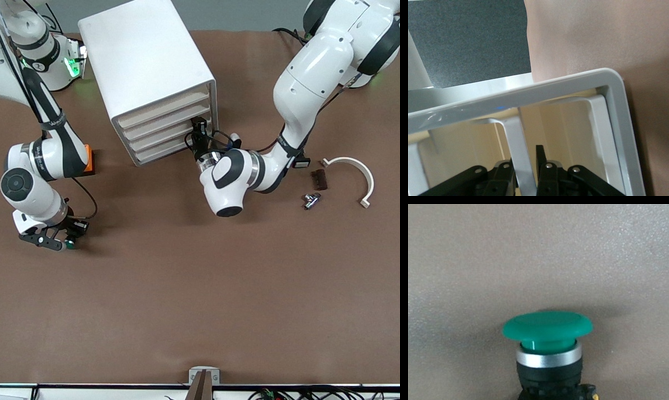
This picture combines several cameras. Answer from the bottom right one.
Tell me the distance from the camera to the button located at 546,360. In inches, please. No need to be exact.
5 inches
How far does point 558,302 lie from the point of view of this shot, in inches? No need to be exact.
6 inches
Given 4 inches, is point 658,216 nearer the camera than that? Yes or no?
no
